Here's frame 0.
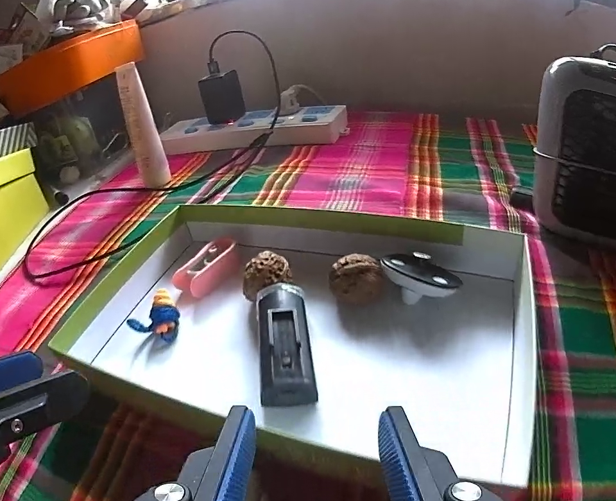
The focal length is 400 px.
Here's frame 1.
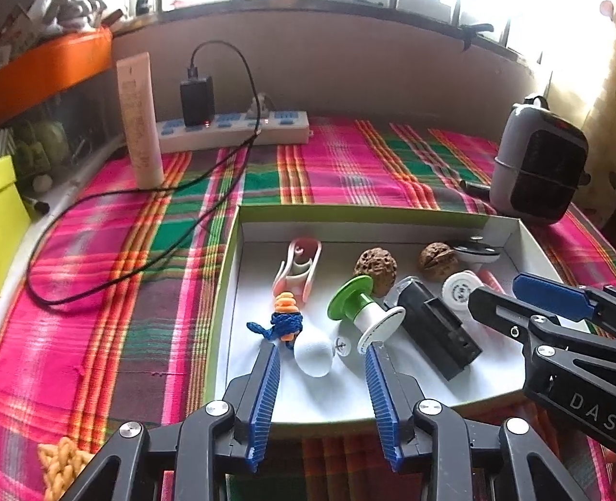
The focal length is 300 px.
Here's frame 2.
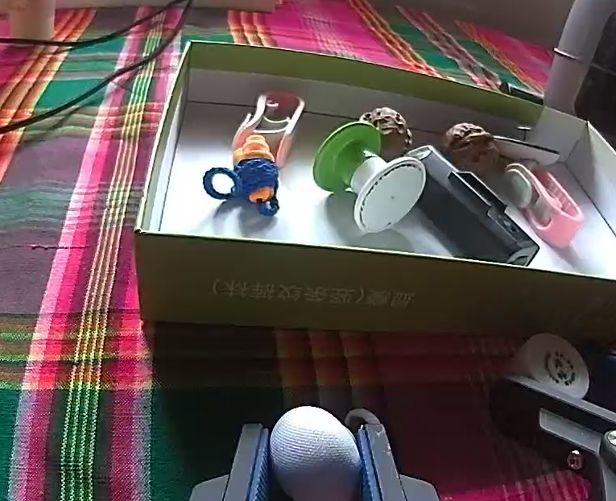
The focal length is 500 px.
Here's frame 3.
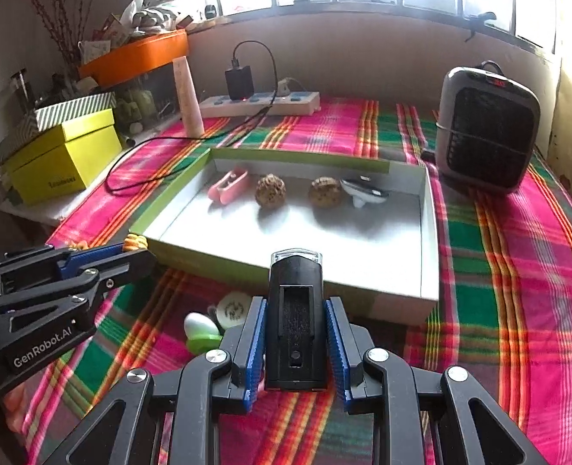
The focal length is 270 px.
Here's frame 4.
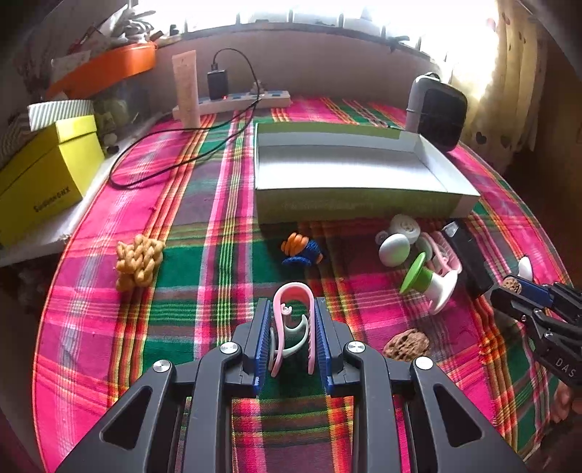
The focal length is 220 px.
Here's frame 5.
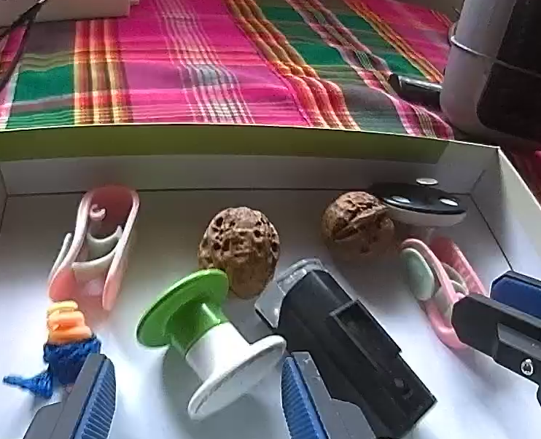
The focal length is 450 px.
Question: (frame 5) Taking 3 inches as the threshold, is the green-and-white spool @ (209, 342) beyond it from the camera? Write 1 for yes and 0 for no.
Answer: 1

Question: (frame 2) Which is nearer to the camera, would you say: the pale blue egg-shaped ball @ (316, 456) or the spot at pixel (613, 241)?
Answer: The pale blue egg-shaped ball @ (316, 456), I think.

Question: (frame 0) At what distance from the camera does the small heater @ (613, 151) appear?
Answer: Somewhere near 7.6 inches.

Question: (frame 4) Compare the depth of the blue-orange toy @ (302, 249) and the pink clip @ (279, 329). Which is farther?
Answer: Farther: the blue-orange toy

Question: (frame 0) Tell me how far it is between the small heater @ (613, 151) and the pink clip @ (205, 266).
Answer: Roughly 11.1 inches.

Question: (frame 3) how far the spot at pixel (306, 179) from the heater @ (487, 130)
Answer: ~8.1 inches

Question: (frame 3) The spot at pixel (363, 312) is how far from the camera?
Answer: It's 6.3 inches away.

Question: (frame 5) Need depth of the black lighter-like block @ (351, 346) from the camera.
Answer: I'd say 5.2 inches.

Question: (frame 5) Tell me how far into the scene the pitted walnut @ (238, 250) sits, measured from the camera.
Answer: Its depth is about 5.7 inches.

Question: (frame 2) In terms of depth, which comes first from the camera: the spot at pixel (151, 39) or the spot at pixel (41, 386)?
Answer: Pretty sure it's the spot at pixel (41, 386).

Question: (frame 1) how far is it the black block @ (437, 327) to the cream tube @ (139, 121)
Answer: That's roughly 12.3 inches.

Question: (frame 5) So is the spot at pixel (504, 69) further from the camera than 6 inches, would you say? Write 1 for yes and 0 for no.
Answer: 1

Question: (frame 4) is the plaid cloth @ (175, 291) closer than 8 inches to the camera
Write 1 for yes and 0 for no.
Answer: 1

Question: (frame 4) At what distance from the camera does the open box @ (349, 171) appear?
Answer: Depth: 9.4 inches.

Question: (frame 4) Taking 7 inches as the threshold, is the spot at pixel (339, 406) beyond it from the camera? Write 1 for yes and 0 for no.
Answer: 0

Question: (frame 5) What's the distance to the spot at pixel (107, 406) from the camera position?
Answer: The camera is 3.9 inches from the spot at pixel (107, 406).

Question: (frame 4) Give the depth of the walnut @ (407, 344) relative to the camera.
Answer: That's 3.9 inches.

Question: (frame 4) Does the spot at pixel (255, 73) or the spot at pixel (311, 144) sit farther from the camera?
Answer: The spot at pixel (255, 73), I'd say.

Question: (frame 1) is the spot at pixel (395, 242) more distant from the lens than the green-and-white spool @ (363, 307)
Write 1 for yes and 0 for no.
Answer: 1

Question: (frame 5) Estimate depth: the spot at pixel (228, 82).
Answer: That's 10.1 inches.

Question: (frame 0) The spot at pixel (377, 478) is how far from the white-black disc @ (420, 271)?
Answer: Around 4.6 inches, point to point.

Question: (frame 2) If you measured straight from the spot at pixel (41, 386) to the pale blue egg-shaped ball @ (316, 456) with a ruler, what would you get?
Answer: approx 3.2 inches

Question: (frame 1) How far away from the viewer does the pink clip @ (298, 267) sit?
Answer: Its depth is about 7.5 inches.

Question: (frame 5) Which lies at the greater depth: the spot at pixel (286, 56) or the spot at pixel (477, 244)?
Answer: The spot at pixel (286, 56) lies farther out.

